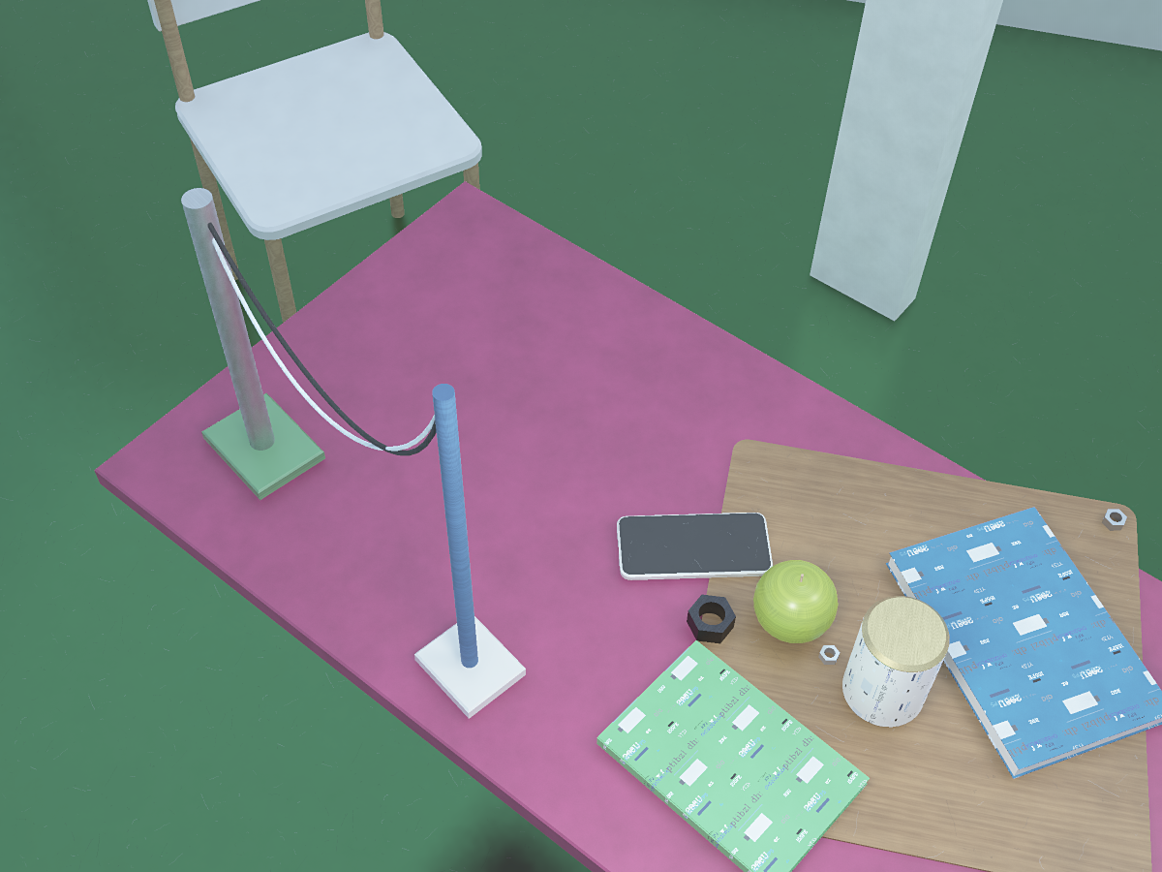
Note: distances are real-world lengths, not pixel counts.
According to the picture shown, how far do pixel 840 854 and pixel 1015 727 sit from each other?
196 mm

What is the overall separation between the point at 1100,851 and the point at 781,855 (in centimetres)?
27.2

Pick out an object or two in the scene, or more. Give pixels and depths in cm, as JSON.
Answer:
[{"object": "can", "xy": [895, 661], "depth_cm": 115.3}]

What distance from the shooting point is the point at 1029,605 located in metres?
1.295

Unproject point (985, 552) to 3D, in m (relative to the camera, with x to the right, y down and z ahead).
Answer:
(0.388, 0.112, 1.330)

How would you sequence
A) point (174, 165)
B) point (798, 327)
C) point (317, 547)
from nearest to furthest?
point (317, 547) < point (798, 327) < point (174, 165)

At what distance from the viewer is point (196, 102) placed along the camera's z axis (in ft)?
8.251

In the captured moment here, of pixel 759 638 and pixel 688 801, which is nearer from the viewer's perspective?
pixel 688 801

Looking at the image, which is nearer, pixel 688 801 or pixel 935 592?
pixel 688 801

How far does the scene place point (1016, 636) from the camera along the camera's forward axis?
127.4cm

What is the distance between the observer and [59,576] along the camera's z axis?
7.967 feet

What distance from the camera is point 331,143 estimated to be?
2450mm

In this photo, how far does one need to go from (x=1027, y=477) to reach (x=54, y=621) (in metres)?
1.769

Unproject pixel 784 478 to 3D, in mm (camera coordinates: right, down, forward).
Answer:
(207, 43, 1406)

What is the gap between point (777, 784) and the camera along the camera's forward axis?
118.9 cm

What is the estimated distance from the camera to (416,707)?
1.244 m

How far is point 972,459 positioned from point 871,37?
0.801 meters

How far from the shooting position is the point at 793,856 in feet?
3.770
